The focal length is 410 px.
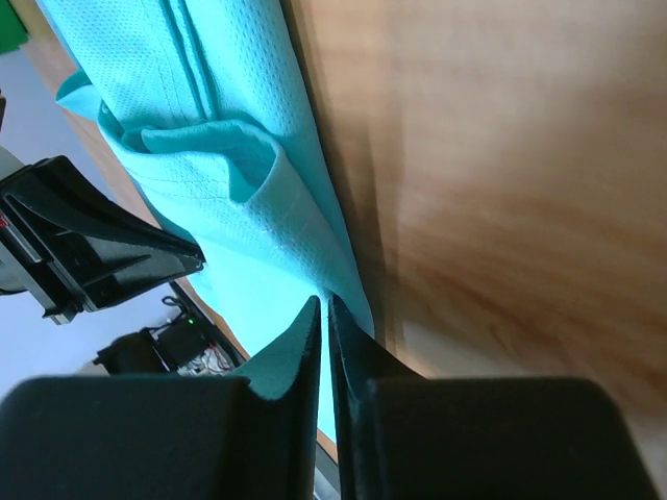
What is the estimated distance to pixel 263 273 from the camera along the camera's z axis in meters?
0.180

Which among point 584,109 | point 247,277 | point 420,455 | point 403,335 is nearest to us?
point 420,455

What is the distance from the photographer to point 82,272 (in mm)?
274

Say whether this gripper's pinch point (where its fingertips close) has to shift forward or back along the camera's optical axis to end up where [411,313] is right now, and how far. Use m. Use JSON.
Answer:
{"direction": "back", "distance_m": 0.027}

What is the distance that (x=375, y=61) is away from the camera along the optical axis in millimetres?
77

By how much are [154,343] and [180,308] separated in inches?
3.36

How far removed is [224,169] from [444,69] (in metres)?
0.092

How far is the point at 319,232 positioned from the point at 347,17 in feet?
0.202

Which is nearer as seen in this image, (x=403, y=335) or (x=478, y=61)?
(x=478, y=61)

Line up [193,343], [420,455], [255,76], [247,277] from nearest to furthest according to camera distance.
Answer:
[420,455] → [255,76] → [247,277] → [193,343]

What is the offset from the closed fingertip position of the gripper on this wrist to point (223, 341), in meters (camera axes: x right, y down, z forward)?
(-0.151, 0.114, 0.432)

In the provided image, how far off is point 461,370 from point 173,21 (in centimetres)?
13.6

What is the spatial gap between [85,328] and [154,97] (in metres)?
0.838

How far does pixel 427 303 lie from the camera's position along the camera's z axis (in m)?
0.111

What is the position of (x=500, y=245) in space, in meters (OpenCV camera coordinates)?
(0.033, -0.001, 0.077)

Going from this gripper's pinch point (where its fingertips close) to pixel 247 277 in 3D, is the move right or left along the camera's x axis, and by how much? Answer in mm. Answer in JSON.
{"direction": "left", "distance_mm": 39}

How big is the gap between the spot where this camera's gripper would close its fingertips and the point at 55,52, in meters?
0.378

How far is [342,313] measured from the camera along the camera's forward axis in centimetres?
12.1

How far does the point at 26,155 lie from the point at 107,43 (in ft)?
2.118

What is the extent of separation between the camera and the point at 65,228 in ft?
0.833

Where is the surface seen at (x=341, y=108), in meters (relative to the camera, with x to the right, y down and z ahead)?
(0.003, -0.032, 0.093)

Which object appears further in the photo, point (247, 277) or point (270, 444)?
point (247, 277)

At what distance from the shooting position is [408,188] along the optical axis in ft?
0.290

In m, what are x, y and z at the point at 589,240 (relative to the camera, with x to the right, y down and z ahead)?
(0.040, -0.001, 0.062)

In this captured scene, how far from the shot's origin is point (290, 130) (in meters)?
0.109

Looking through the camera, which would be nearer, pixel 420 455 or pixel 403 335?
pixel 420 455

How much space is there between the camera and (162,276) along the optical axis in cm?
29.2
